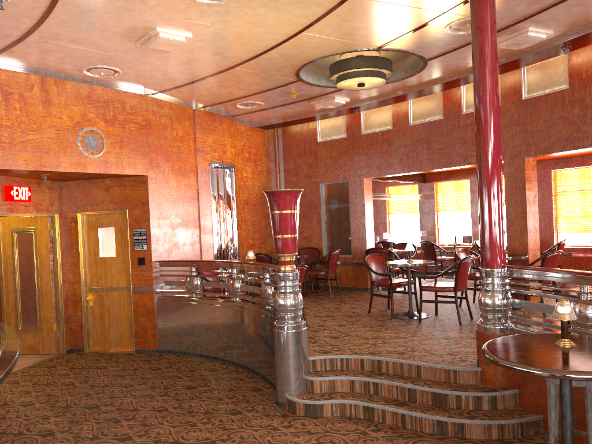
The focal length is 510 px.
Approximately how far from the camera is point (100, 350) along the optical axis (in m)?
7.34

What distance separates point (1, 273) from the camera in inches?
289

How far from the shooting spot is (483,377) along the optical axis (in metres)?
4.35

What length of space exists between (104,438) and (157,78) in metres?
4.26

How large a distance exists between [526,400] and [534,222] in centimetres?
368

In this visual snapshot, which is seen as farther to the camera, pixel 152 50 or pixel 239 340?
pixel 239 340

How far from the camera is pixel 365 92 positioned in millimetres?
7663

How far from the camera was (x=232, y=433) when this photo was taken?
13.9 feet

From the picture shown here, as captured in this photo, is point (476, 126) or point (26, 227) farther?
point (26, 227)

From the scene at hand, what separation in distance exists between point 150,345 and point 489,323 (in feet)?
15.2

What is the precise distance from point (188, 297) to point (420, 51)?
4243mm

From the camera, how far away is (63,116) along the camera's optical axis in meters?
6.15

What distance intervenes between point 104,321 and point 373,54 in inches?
205

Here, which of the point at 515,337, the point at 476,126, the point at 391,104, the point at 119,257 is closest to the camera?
the point at 515,337

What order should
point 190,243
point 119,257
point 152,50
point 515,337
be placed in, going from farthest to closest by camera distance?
point 190,243, point 119,257, point 152,50, point 515,337

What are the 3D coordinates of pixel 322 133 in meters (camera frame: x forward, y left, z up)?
(9.90, -0.51, 1.85)

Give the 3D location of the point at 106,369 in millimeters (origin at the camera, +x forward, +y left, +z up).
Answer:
(6382, 2357, -1743)

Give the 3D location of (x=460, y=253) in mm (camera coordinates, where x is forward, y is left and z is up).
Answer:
(7469, -2396, -355)

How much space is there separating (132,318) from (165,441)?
326 centimetres

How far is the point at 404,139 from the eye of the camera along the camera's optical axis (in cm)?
868

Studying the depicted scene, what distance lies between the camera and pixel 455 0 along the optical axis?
4.52 meters

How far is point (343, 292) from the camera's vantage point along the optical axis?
30.6 feet

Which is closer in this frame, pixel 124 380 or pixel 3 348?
pixel 3 348
